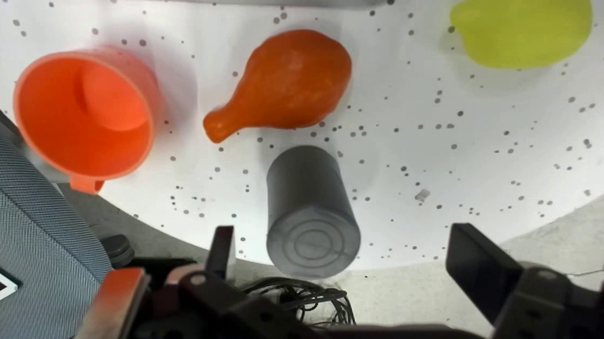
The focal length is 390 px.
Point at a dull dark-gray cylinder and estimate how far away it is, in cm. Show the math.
Position in the image: (313, 232)
Edges: (268, 212), (352, 212)
Size in pixels = 352 - 268 = 84 px
Physical size ≈ 3.8 cm
Depth = focal length · physical size / size in pixels = 390 · 3.8 / 84 = 17.6 cm
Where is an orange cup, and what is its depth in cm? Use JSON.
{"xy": [86, 92], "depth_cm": 19.9}
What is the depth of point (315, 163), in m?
0.204
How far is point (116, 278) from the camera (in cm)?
10.8
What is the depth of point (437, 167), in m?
0.230
